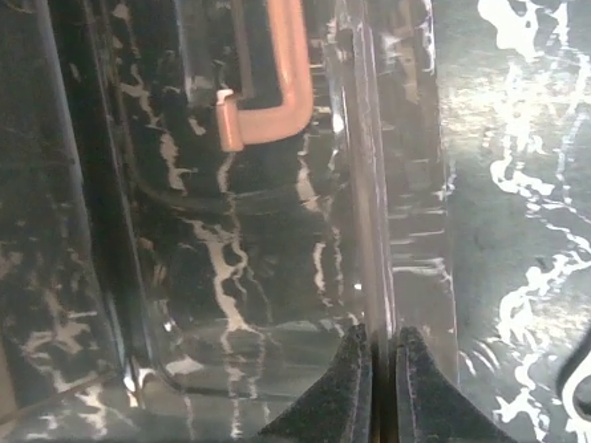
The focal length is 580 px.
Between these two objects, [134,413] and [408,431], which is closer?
[408,431]

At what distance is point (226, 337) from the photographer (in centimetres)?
32.2

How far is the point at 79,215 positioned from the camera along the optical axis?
334mm

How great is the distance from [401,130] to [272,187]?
0.072 metres

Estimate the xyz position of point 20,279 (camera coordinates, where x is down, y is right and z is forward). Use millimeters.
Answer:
(33, -150, 347)

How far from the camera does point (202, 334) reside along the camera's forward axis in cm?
32.5

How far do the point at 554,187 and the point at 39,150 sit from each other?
0.884ft

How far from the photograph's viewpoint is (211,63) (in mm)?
306

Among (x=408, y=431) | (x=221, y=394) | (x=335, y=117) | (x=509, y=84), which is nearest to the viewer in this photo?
(x=408, y=431)

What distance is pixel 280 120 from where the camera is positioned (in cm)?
30.1

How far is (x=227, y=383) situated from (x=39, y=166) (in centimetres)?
15.4

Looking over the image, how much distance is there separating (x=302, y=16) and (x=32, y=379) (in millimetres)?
253

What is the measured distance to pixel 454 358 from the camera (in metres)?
0.292

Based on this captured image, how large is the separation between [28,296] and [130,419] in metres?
0.089

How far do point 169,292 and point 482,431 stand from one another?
10.52 inches

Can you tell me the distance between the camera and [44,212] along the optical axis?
33.8cm

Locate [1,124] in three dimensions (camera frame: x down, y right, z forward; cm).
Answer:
(-5.0, -15.2, 33.6)

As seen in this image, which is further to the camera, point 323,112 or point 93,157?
point 93,157

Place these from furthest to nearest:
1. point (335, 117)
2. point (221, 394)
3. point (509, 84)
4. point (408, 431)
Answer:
point (221, 394) > point (335, 117) > point (509, 84) > point (408, 431)

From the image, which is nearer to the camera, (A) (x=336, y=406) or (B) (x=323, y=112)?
(A) (x=336, y=406)

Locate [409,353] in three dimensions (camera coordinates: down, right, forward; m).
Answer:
(0.027, 0.024, 0.116)

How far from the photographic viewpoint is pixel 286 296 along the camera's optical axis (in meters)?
0.311

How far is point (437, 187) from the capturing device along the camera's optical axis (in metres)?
0.285
